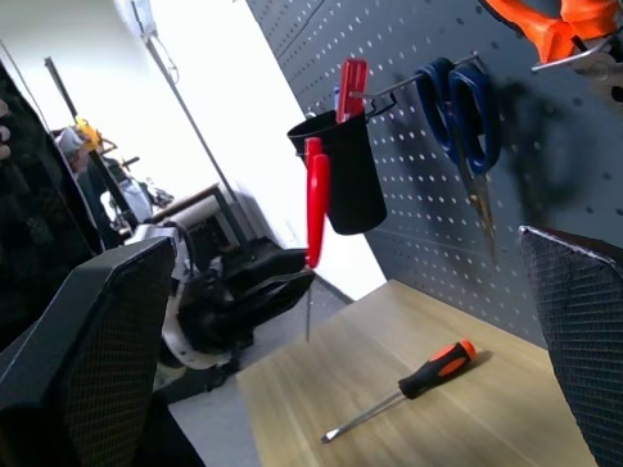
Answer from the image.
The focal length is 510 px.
Which one is more in the foreground, the orange-and-black screwdriver near x=406, y=389 or pixel x=585, y=163?
pixel x=585, y=163
For the log: distance between pixel x=537, y=113 and the orange-and-black screwdriver near x=406, y=389?
12.5 inches
Quick one: depth of pixel x=203, y=293?
15.6 inches
What's the depth to pixel x=457, y=135?
14.0 inches
Depth of pixel x=509, y=166 from the viewer?
14.7 inches
